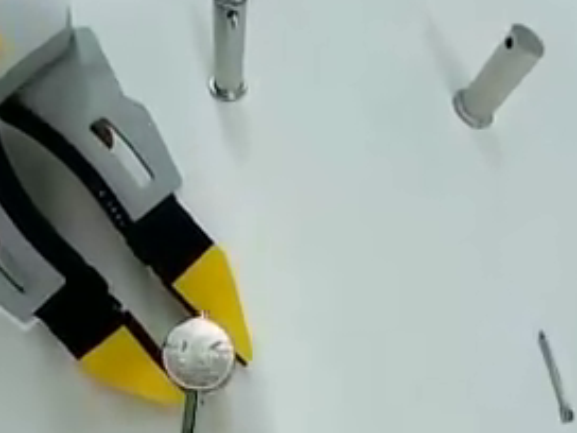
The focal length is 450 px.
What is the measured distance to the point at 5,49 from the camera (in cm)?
7.9

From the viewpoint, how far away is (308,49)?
23.4 cm

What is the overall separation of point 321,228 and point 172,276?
0.256ft

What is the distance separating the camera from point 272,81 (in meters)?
0.222

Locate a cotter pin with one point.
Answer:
[187, 421]

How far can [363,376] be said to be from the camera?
17.8 cm

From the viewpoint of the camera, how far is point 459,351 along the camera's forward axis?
189 millimetres

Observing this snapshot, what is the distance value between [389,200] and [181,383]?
13.5 cm

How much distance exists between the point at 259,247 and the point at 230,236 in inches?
0.53

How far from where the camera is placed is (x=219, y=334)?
11.4 centimetres

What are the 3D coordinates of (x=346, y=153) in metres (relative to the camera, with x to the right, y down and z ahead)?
(0.029, -0.030, 0.213)

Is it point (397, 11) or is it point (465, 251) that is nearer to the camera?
point (465, 251)

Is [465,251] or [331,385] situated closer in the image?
[331,385]

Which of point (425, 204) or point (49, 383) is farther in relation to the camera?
point (425, 204)

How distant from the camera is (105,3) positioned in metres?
0.229

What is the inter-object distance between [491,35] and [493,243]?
15.3cm

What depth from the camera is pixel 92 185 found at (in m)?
0.136

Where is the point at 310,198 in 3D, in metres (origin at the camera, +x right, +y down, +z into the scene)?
(0.010, -0.008, 0.202)
